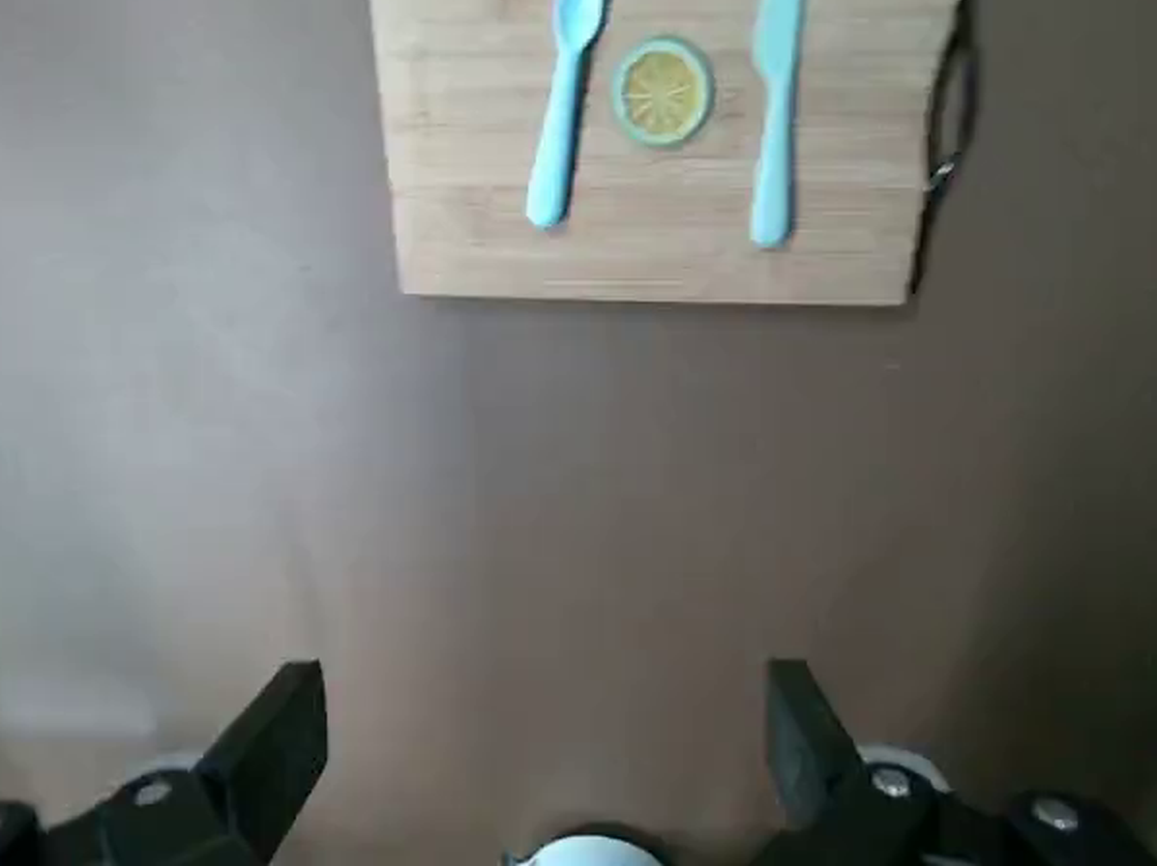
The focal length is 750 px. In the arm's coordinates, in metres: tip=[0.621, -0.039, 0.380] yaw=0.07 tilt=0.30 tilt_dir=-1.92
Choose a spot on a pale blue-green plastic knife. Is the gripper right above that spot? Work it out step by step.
Pale blue-green plastic knife: pixel (776, 82)
Spot straight below the gripper: (648, 280)
Gap right in the image ≈ 0.074 m
Gap up in the image ≈ 0.119 m
Image right, in the arm's axes = (cos(yaw), sin(yaw)) = (cos(0.07), sin(0.07)) = (0.998, 0.070)
Image up, in the arm's axes = (-sin(yaw), cos(yaw)) = (-0.070, 0.998)
Move = gap right * image right + gap up * image up = 0.074 * (0.998, 0.070) + 0.119 * (-0.070, 0.998) = (0.066, 0.124) m
New position = tip + move = (0.621, -0.039) + (0.066, 0.124) = (0.687, 0.085) m
Length of the move = sqrt(0.066^2 + 0.124^2) = 0.140 m
Lined up (within 0.02 m)? 0.140 >= 0.02, so no
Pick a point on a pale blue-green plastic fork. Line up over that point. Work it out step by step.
Pale blue-green plastic fork: pixel (562, 76)
Spot straight below the gripper: (648, 280)
Gap right in the image ≈ -0.054 m
Gap up in the image ≈ 0.123 m
Image right, in the arm's axes = (cos(yaw), sin(yaw)) = (cos(0.07), sin(0.07)) = (0.998, 0.070)
Image up, in the arm's axes = (-sin(yaw), cos(yaw)) = (-0.070, 0.998)
Move = gap right * image right + gap up * image up = -0.054 * (0.998, 0.070) + 0.123 * (-0.070, 0.998) = (-0.063, 0.119) m
New position = tip + move = (0.621, -0.039) + (-0.063, 0.119) = (0.558, 0.080) m
Length of the move = sqrt((-0.063)^2 + 0.119^2) = 0.135 m
Lined up before moving (within 0.02 m)? 0.135 >= 0.02, so no
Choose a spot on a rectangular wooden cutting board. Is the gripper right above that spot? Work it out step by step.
Rectangular wooden cutting board: pixel (474, 230)
Spot straight below the gripper: (648, 280)
Gap right in the image ≈ -0.114 m
Gap up in the image ≈ 0.031 m
Image right, in the arm's axes = (cos(yaw), sin(yaw)) = (cos(0.07), sin(0.07)) = (0.998, 0.070)
Image up, in the arm's axes = (-sin(yaw), cos(yaw)) = (-0.070, 0.998)
Move = gap right * image right + gap up * image up = -0.114 * (0.998, 0.070) + 0.031 * (-0.070, 0.998) = (-0.116, 0.023) m
New position = tip + move = (0.621, -0.039) + (-0.116, 0.023) = (0.505, -0.016) m
Length of the move = sqrt((-0.116)^2 + 0.023^2) = 0.118 m
Lined up (within 0.02 m)? 0.118 >= 0.02, so no
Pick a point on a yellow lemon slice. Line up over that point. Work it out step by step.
Yellow lemon slice: pixel (662, 89)
Spot straight below the gripper: (648, 280)
Gap right in the image ≈ 0.006 m
Gap up in the image ≈ 0.115 m
Image right, in the arm's axes = (cos(yaw), sin(yaw)) = (cos(0.07), sin(0.07)) = (0.998, 0.070)
Image up, in the arm's axes = (-sin(yaw), cos(yaw)) = (-0.070, 0.998)
Move = gap right * image right + gap up * image up = 0.006 * (0.998, 0.070) + 0.115 * (-0.070, 0.998) = (-0.002, 0.115) m
New position = tip + move = (0.621, -0.039) + (-0.002, 0.115) = (0.619, 0.076) m
Length of the move = sqrt((-0.002)^2 + 0.115^2) = 0.115 m
Lined up before moving (within 0.02 m)? 0.115 >= 0.02, so no
